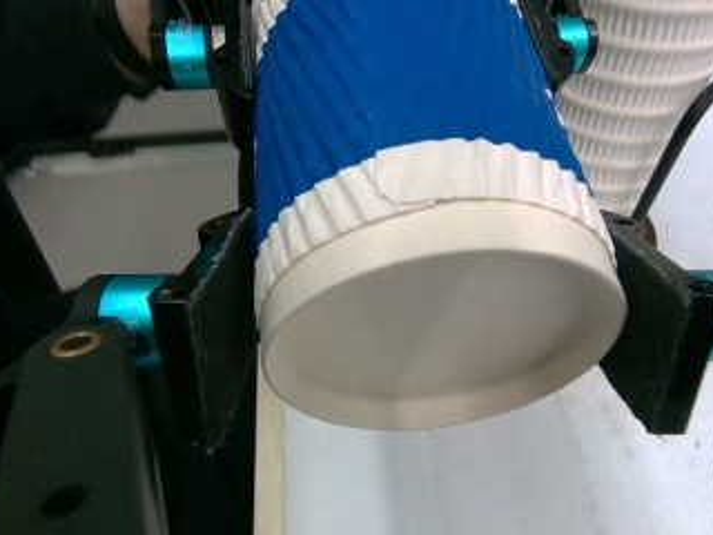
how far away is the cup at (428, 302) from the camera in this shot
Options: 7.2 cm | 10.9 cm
7.2 cm

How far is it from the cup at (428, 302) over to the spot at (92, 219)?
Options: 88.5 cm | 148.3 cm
148.3 cm

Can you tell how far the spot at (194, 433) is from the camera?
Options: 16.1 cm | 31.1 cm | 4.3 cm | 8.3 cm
8.3 cm

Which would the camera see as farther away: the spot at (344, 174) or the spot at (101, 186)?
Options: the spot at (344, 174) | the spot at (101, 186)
the spot at (101, 186)

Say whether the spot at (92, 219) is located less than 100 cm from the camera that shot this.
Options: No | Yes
No

